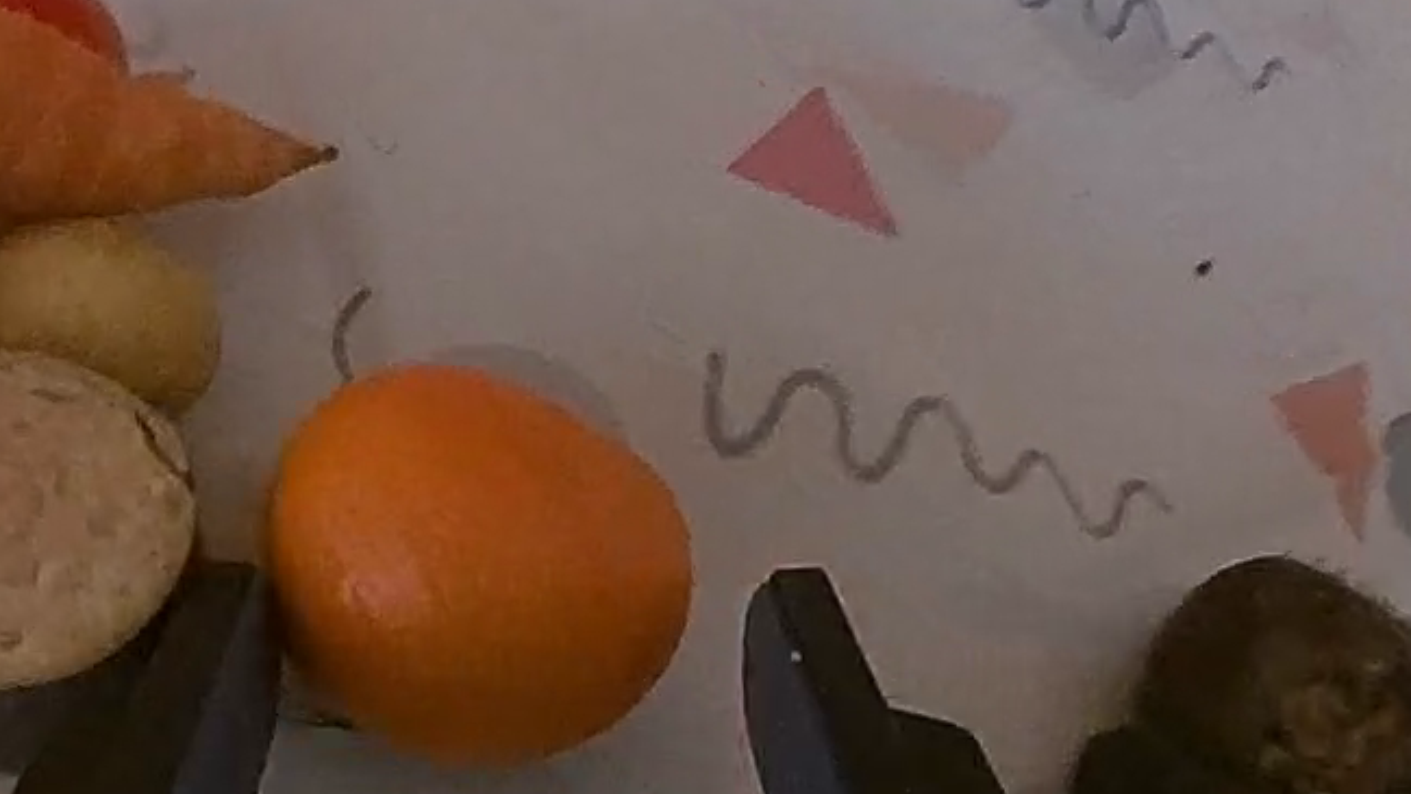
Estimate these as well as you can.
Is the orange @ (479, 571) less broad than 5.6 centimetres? yes
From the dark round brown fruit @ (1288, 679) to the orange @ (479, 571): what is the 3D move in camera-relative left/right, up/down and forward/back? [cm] left 9.2 centimetres, then up 2.3 centimetres, then back 2.2 centimetres
